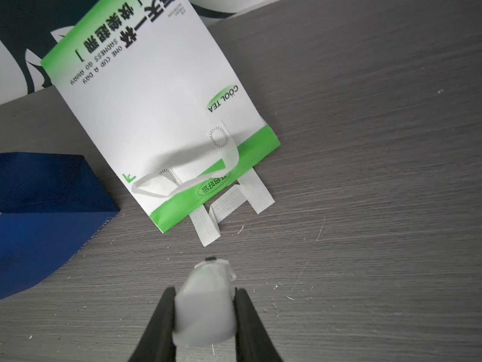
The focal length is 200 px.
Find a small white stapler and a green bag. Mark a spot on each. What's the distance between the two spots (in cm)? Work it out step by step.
Small white stapler: pixel (204, 316), depth: about 7.5 cm
Green bag: pixel (152, 110), depth: about 25.5 cm
Gap across the image: about 15.0 cm
Depth gap = 25.5 - 7.5 = 18.0 cm
Distance = sqrt(gap across the image^2 + depth gap^2) = sqrt(15.0^2 + 18.0^2) = 23.4 cm
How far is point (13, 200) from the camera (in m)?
0.198
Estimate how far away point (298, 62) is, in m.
0.280
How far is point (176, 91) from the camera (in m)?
0.249
